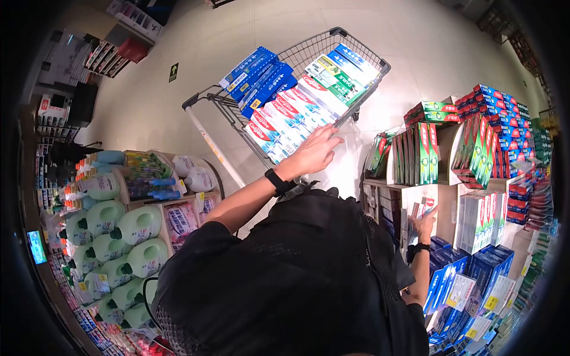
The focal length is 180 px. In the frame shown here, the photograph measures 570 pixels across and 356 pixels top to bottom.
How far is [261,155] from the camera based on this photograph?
0.617m

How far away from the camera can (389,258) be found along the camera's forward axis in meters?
0.282

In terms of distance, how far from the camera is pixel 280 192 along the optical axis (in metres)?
0.448

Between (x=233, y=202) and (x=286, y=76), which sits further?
(x=286, y=76)

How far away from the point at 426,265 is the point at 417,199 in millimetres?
321

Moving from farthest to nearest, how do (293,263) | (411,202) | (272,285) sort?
1. (411,202)
2. (293,263)
3. (272,285)

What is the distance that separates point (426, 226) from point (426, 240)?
0.212 feet

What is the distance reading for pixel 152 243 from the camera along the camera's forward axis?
0.768 metres

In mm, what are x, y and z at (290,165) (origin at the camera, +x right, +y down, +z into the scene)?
(8, -25, 428)

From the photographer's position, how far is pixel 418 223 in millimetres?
538

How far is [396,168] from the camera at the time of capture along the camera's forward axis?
0.808 metres

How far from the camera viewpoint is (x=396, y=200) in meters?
0.801

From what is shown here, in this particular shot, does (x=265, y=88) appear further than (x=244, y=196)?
Yes

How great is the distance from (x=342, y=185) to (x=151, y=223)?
144.0 cm

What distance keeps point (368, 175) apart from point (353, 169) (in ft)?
0.590

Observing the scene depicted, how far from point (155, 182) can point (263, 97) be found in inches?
32.10

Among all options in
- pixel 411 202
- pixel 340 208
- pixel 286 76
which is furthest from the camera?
pixel 411 202

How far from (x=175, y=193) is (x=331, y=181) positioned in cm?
123.0

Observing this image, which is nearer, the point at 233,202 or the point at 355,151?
the point at 233,202

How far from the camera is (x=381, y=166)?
1113 mm

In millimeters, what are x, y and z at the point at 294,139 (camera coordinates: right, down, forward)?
(23, -120, 577)

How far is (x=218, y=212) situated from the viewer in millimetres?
378

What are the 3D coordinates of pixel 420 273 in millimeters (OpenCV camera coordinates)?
(403, 294, 382)
